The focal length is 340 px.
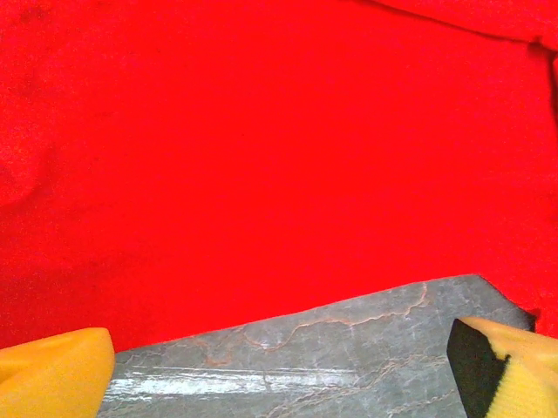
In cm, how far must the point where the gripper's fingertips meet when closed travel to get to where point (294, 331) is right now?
11.4

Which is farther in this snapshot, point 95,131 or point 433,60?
point 433,60

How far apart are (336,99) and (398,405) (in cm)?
19.9

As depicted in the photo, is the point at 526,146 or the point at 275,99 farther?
the point at 526,146

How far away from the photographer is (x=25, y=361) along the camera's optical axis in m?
0.071

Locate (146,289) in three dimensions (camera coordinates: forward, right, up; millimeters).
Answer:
(175, -66, -41)

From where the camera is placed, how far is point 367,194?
211mm

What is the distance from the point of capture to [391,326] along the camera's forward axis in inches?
8.73

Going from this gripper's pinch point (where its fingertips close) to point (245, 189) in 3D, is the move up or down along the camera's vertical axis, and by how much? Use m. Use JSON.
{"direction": "up", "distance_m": 0.046}

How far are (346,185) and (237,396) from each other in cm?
13.5

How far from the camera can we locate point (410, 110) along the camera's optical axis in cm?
22.6

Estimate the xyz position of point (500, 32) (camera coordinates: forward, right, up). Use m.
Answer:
(0.257, 0.171, 0.134)

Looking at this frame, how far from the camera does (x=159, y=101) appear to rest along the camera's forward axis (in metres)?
0.178

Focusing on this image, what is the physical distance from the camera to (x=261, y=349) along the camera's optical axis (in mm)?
194

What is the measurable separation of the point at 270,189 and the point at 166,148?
60mm

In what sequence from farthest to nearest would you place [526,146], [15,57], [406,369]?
[526,146] → [406,369] → [15,57]

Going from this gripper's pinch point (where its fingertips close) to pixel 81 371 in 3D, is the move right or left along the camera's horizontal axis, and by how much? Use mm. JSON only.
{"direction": "left", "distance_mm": 47}

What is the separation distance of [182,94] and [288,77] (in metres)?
0.062

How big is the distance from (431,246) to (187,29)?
0.197 meters

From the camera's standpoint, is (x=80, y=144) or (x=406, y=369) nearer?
(x=80, y=144)

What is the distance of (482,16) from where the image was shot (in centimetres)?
25.2

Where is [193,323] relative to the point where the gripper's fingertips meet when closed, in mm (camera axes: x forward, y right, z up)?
(89, -44, -26)

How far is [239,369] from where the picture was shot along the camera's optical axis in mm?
189

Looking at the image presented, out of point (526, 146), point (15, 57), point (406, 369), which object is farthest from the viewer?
point (526, 146)

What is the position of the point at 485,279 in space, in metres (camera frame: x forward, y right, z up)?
(0.249, 0.154, -0.051)

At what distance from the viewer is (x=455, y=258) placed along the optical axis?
0.230 metres

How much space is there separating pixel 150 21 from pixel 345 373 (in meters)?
0.229
